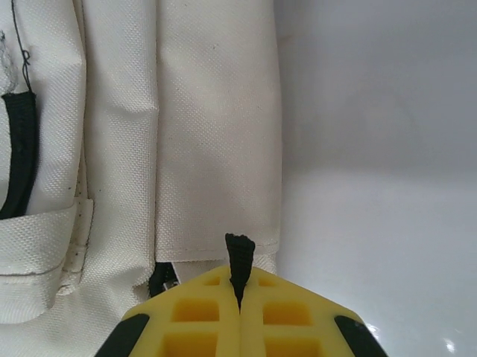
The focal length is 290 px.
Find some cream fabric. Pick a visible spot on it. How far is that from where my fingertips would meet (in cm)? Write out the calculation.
Where the fingertips would meet: at (241, 283), depth ≈ 9.4 cm
Cream fabric: at (181, 175), depth ≈ 11.6 cm
Forward = object depth - fingertip depth = 11.6 - 9.4 = 2.2 cm
Right of the fingertips ≈ -2.3 cm
Down from the fingertips ≈ -3.5 cm
Distance = sqrt(forward^2 + right^2 + down^2) = sqrt(2.2^2 + (-2.3)^2 + (-3.5)^2) = 4.7 cm
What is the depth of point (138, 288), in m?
0.111
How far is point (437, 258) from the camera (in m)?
0.124
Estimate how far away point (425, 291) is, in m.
0.127
